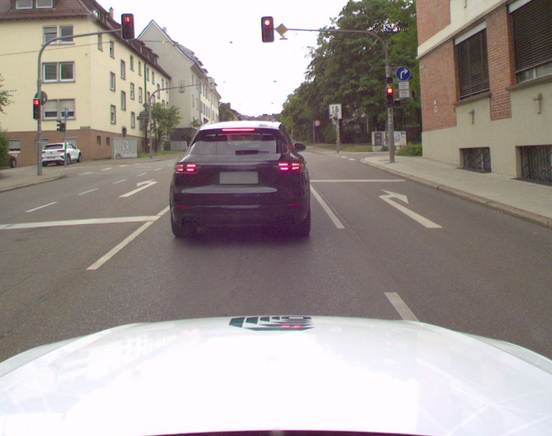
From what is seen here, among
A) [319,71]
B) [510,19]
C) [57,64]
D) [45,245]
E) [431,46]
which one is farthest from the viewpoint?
[319,71]

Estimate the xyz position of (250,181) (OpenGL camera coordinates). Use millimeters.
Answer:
(-349, 498, -6626)

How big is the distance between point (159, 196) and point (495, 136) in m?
9.41

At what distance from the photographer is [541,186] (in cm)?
1124

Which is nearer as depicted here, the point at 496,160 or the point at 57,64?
the point at 496,160

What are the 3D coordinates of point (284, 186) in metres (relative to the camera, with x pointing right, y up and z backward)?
(0.08, 0.43, -6.66)

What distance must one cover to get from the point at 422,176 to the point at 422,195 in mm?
3467

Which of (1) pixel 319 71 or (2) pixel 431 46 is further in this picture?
(1) pixel 319 71

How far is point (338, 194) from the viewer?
11.8 meters

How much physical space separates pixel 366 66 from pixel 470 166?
91.3 ft

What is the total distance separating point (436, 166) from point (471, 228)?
10030 mm

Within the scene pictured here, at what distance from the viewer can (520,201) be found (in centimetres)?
958

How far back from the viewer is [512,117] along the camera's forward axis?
13058 millimetres

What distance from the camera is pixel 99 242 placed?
7131mm

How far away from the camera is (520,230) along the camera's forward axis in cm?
767

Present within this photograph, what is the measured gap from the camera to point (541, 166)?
1229cm

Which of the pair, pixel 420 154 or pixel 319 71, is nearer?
pixel 420 154

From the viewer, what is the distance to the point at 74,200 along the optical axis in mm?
12294

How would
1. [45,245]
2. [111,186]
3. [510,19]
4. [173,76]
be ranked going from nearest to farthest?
[45,245]
[510,19]
[111,186]
[173,76]

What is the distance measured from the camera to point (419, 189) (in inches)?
502

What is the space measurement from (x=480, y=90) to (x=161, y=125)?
42.3m

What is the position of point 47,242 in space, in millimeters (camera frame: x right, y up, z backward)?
(-3306, -304, -7314)

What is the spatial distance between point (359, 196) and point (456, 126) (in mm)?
7539
